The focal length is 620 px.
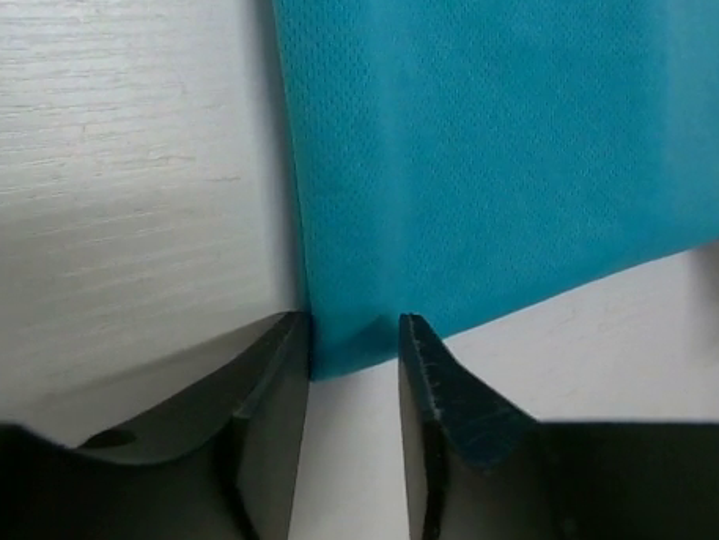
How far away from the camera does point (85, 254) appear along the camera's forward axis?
0.120m

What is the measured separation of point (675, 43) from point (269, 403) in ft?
0.604

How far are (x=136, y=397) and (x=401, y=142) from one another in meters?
0.084

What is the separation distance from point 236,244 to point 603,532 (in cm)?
10.9

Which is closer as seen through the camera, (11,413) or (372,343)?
(11,413)

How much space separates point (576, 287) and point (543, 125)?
62 mm

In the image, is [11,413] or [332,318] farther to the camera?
[332,318]

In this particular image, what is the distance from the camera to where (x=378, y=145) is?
14.5 centimetres

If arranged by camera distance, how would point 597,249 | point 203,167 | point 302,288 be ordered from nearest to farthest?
1. point 203,167
2. point 302,288
3. point 597,249

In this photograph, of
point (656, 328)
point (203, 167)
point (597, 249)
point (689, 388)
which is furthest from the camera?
point (689, 388)

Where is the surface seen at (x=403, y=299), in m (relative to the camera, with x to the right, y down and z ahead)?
(0.012, 0.008, 0.162)

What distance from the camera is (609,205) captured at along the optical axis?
0.204 metres

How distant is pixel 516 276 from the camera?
0.612 feet

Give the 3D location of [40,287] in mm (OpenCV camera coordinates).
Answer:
(-60, 3, 116)

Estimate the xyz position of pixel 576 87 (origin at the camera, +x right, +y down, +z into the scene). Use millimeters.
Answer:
(65, -55, 182)

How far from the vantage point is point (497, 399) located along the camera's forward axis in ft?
0.309

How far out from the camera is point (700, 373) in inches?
11.24

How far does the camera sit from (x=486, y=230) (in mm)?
175

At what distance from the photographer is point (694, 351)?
276 millimetres

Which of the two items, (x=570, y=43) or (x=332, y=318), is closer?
(x=332, y=318)

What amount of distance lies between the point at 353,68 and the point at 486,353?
0.327ft

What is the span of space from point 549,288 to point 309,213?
94mm

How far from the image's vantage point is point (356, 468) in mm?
172
